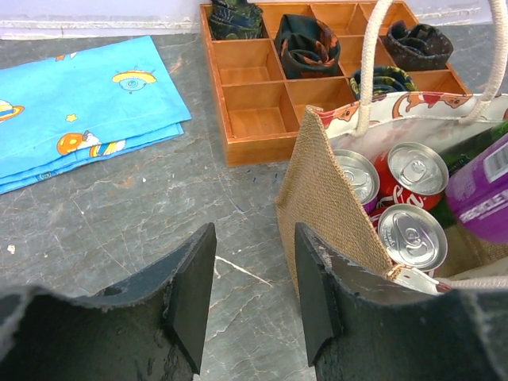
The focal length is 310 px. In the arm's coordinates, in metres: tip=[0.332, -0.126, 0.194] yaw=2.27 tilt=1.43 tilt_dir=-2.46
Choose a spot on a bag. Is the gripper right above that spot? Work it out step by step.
Bag: pixel (316, 198)
Where the gripper would land: (237, 304)
Error right in the picture ≈ 0.053 m
Error up in the picture ≈ 0.057 m
Picture right, in the arm's axes = (cos(yaw), sin(yaw)) = (cos(2.27), sin(2.27)) = (-0.644, 0.765)
Picture up, in the arm's axes = (-sin(yaw), cos(yaw)) = (-0.765, -0.644)
Move = error right * picture right + error up * picture up = 0.053 * (-0.644, 0.765) + 0.057 * (-0.765, -0.644) = (-0.078, 0.004) m
Goal = tip + move = (0.332, -0.126) + (-0.078, 0.004) = (0.254, -0.122) m
Length of the move = sqrt((-0.078)^2 + 0.004^2) = 0.078 m
Lined up (within 0.02 m)? 0.078 >= 0.02, so no
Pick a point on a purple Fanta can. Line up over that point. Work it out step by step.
Purple Fanta can: pixel (477, 190)
Where the gripper would land: (237, 304)
Error right in the picture ≈ 0.159 m
Error up in the picture ≈ 0.049 m
Picture right, in the arm's axes = (cos(yaw), sin(yaw)) = (cos(2.27), sin(2.27)) = (-0.644, 0.765)
Picture up, in the arm's axes = (-sin(yaw), cos(yaw)) = (-0.765, -0.644)
Move = error right * picture right + error up * picture up = 0.159 * (-0.644, 0.765) + 0.049 * (-0.765, -0.644) = (-0.140, 0.090) m
Goal = tip + move = (0.332, -0.126) + (-0.140, 0.090) = (0.192, -0.036) m
Length of the move = sqrt((-0.140)^2 + 0.090^2) = 0.166 m
Already lined up (within 0.02 m)? 0.166 >= 0.02, so no
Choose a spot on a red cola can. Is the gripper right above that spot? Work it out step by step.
Red cola can: pixel (413, 172)
Where the gripper would land: (237, 304)
Error right in the picture ≈ 0.139 m
Error up in the picture ≈ 0.084 m
Picture right, in the arm's axes = (cos(yaw), sin(yaw)) = (cos(2.27), sin(2.27)) = (-0.644, 0.765)
Picture up, in the arm's axes = (-sin(yaw), cos(yaw)) = (-0.765, -0.644)
Move = error right * picture right + error up * picture up = 0.139 * (-0.644, 0.765) + 0.084 * (-0.765, -0.644) = (-0.154, 0.052) m
Goal = tip + move = (0.332, -0.126) + (-0.154, 0.052) = (0.178, -0.074) m
Length of the move = sqrt((-0.154)^2 + 0.052^2) = 0.163 m
Lined up (within 0.02 m)? 0.163 >= 0.02, so no
